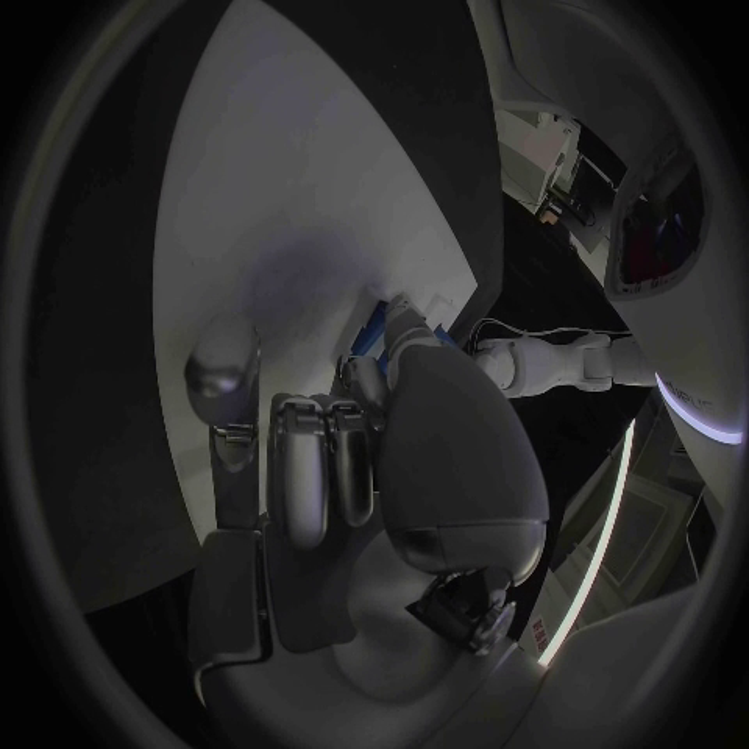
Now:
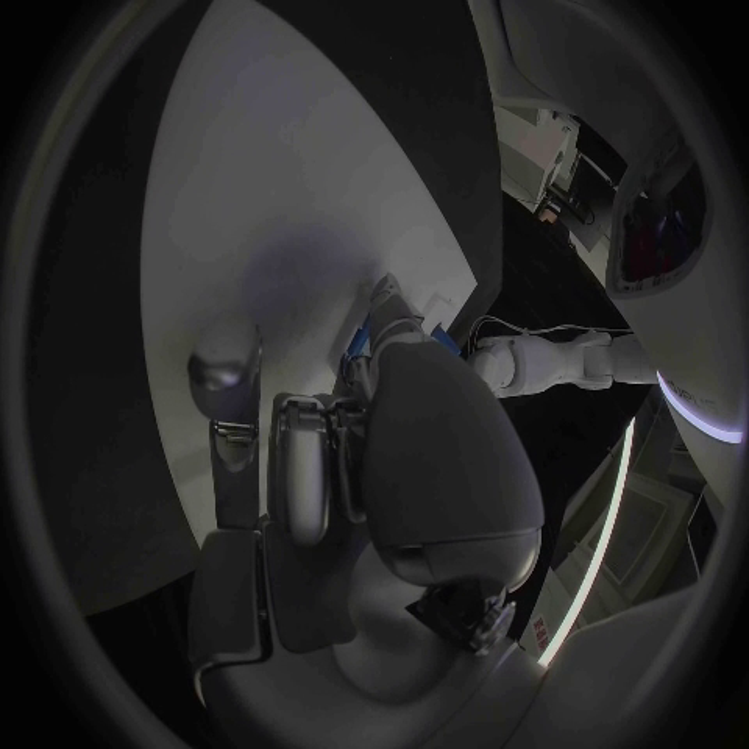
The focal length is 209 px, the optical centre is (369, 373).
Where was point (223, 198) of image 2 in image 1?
[233, 200]
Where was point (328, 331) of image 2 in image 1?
[332, 331]
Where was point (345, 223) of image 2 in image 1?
[350, 226]
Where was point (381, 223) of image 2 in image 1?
[385, 226]
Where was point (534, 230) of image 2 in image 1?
[535, 231]
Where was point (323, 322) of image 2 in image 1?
[327, 322]
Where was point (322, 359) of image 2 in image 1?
[325, 358]
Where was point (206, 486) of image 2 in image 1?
[209, 482]
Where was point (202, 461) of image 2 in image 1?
[206, 457]
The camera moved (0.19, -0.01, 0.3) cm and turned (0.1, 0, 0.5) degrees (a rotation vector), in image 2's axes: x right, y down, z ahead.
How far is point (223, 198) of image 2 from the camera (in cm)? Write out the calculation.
Same point in image 1: (233, 200)
Lens distortion: too large to triangulate
Estimated depth ≈ 5.1 cm
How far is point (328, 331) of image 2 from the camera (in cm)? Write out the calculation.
Same point in image 1: (332, 331)
Lens distortion: small
Without the rotation = (332, 331) rotated by (-0.1, 0, -0.5) degrees = (332, 332)
Parallax in x = 332 − 328 = 4 px, too small to triangulate
Estimated depth ≈ 13.9 cm
